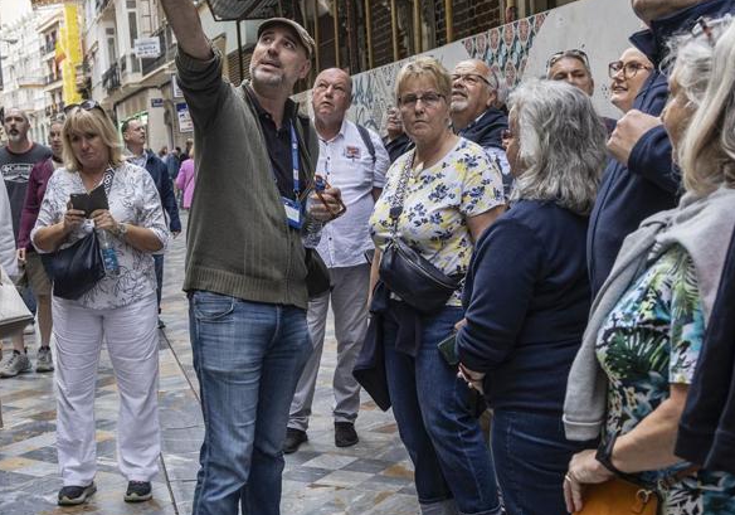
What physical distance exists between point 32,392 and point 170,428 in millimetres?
1684

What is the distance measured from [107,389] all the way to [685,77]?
582 centimetres

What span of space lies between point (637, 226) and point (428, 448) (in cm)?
194

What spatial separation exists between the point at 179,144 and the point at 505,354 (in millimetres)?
35697

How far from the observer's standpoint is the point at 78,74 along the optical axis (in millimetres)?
70130

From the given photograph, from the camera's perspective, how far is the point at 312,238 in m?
3.72

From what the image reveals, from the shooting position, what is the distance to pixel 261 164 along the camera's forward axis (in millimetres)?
3281

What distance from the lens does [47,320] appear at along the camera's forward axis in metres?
7.76

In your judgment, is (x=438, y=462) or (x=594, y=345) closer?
(x=594, y=345)

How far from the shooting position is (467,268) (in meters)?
3.84

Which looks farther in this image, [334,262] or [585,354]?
[334,262]

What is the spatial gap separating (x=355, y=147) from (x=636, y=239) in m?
3.64

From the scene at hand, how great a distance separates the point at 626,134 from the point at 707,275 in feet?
2.34

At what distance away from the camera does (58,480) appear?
202 inches

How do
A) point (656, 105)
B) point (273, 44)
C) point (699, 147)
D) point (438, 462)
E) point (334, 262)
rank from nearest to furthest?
point (699, 147)
point (656, 105)
point (273, 44)
point (438, 462)
point (334, 262)

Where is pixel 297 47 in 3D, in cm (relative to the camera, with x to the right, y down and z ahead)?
(-24, -72, 337)

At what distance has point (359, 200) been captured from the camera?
5571mm

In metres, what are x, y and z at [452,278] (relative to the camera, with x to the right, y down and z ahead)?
(0.31, 0.08, 3.83)

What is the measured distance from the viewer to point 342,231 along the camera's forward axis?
559 centimetres

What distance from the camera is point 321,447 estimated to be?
219 inches

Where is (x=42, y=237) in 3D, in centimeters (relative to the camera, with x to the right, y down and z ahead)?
(-155, -10, 456)

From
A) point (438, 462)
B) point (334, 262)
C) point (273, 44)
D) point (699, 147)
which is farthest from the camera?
point (334, 262)

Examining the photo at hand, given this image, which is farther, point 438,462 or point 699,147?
point 438,462
